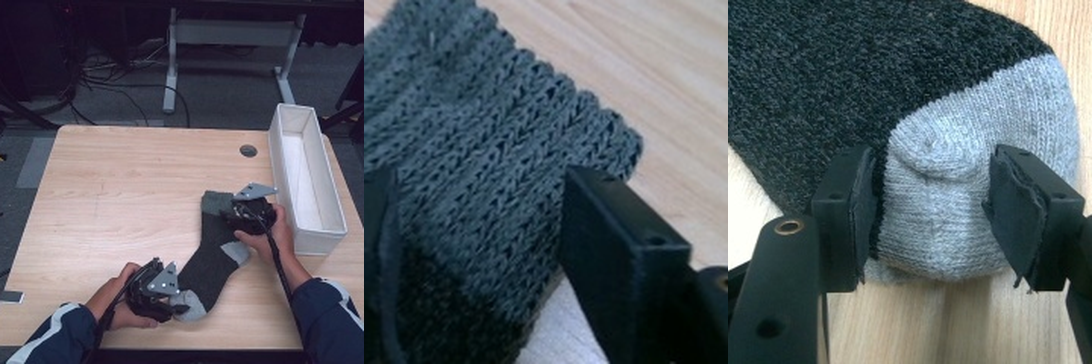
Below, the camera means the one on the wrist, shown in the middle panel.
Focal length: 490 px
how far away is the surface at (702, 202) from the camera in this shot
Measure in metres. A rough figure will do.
0.18 m
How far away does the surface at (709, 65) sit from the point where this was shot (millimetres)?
215 mm
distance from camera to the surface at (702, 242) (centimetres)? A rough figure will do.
17 cm
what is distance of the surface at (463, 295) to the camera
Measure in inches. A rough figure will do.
4 in
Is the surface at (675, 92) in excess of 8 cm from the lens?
Yes
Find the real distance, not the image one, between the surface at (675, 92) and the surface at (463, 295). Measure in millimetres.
132 mm
